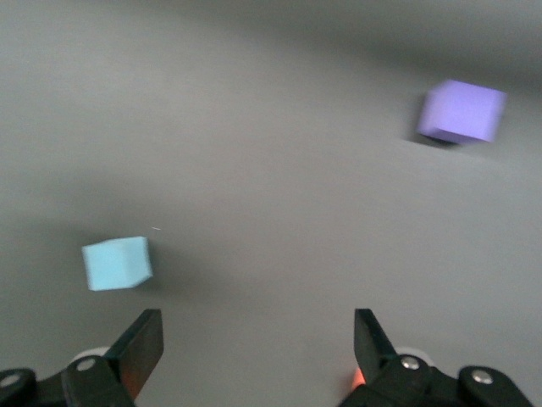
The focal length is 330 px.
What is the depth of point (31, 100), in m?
0.49
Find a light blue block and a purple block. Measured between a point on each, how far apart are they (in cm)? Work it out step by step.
Light blue block: at (117, 263), depth: about 43.8 cm
Purple block: at (461, 112), depth: about 39.5 cm
Difference across the image: about 47.8 cm
Depth difference = 43.8 - 39.5 = 4.3 cm
Straight-line distance = sqrt(difference across the image^2 + depth difference^2) = sqrt(47.8^2 + 4.3^2) = 48.0 cm
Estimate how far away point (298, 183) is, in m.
0.47
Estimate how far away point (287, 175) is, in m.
0.47
